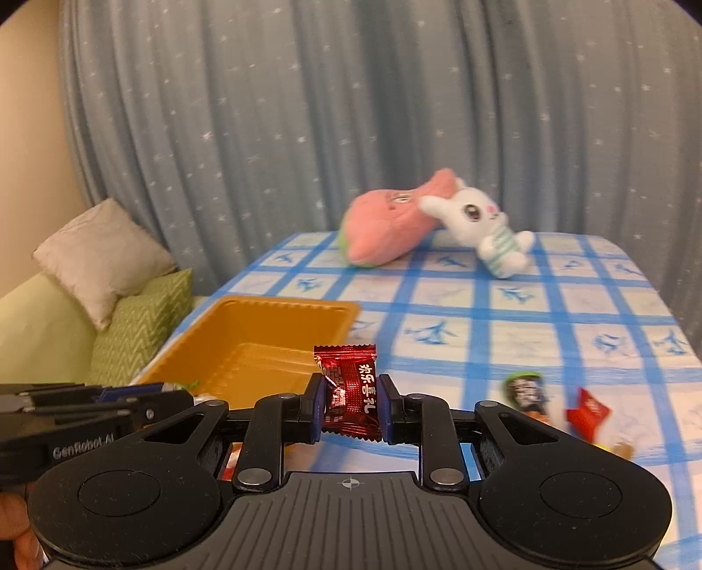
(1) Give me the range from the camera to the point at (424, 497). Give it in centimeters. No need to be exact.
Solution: ~5 cm.
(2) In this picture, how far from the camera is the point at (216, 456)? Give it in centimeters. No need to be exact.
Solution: ~7 cm.
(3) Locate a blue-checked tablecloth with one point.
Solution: (505, 316)
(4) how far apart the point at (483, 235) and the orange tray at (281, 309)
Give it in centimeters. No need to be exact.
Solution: ~32 cm.
